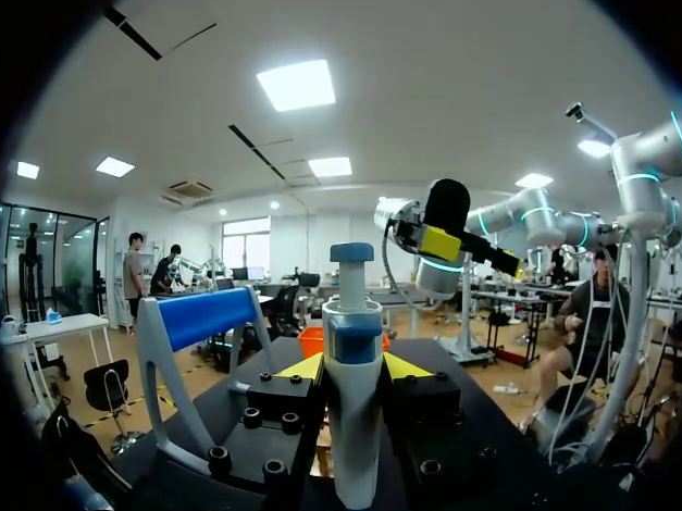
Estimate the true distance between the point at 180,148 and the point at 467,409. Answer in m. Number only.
3.4
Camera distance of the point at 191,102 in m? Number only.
1.5
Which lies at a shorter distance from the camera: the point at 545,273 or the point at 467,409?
point at 467,409
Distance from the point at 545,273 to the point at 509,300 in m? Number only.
3.1
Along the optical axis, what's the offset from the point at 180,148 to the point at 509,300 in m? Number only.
-0.3
